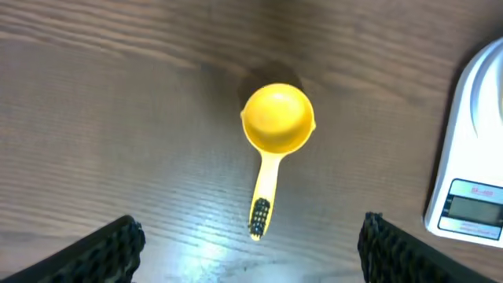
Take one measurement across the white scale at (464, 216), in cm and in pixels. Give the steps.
Real size: about 17.2 cm
Edges: (463, 70), (463, 240)
Size in the image = 240 - 70 = 170 px
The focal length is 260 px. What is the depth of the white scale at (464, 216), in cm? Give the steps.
Depth = focal length * real size / size in the image = 260 * 17.2 / 170 = 26.3 cm
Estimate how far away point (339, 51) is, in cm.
26.3
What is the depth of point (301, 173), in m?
0.263
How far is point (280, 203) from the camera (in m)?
0.263
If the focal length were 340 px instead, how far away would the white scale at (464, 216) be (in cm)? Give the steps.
Depth = focal length * real size / size in the image = 340 * 17.2 / 170 = 34.4 cm
